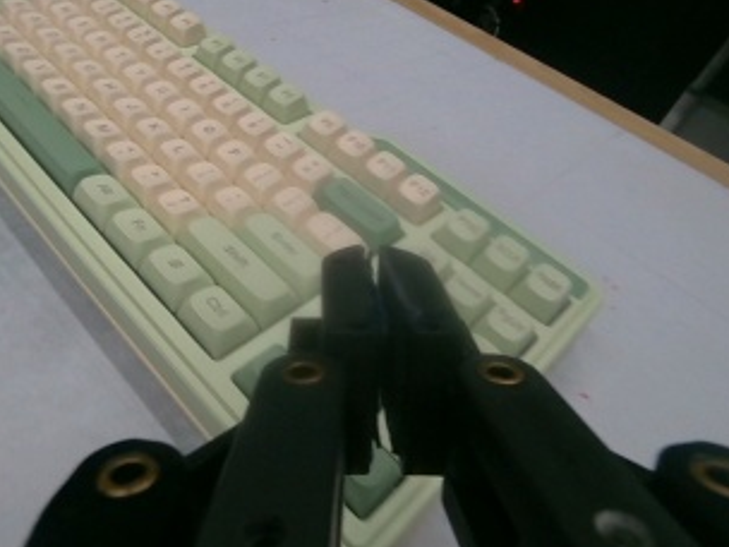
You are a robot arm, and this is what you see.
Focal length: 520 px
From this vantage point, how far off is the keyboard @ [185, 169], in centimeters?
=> Around 21.4 cm.
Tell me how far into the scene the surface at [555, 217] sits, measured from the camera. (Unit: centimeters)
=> Around 30.8 cm.
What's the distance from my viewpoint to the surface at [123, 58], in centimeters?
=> The camera is 25.3 cm from the surface at [123, 58].
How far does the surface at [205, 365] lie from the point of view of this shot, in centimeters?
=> It's 16.0 cm away.
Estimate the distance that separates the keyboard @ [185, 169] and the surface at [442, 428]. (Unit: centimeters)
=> roughly 17.4 cm
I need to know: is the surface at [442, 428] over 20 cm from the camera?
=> nope
